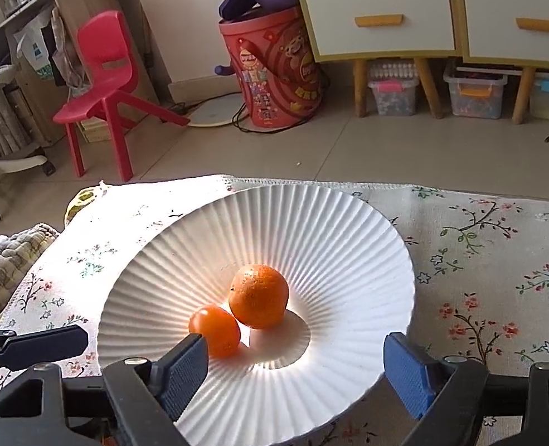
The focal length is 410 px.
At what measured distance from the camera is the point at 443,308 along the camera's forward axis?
251 mm

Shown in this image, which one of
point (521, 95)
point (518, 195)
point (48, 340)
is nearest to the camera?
point (48, 340)

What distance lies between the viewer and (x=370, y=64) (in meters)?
1.038

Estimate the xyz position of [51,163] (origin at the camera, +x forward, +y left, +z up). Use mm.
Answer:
(1641, 989, 274)

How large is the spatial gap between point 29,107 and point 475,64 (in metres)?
1.880

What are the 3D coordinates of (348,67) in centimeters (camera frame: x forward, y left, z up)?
(117.9, -21.7, 47.2)

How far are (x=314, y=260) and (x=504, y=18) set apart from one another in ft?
2.754

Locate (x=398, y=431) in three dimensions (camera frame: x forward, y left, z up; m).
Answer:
(0.197, -0.066, -0.112)

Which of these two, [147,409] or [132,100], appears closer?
[147,409]

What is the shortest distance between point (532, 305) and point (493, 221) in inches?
3.33

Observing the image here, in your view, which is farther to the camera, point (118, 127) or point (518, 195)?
point (118, 127)

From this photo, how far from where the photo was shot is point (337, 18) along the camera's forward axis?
0.943 m

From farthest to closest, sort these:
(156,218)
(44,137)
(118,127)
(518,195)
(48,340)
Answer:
(44,137), (118,127), (518,195), (156,218), (48,340)

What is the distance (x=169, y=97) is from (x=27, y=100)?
0.743 meters

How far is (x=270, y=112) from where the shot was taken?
1215 mm

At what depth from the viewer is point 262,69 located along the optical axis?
1128 mm

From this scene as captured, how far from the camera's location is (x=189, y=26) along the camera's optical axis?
144.2 cm

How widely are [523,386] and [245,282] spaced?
18.9 centimetres

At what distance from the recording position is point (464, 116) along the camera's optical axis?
40.14 inches

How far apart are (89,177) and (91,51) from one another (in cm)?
45.8

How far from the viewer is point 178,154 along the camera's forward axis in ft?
4.293

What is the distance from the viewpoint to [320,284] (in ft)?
0.914

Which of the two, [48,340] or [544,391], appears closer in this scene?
[544,391]
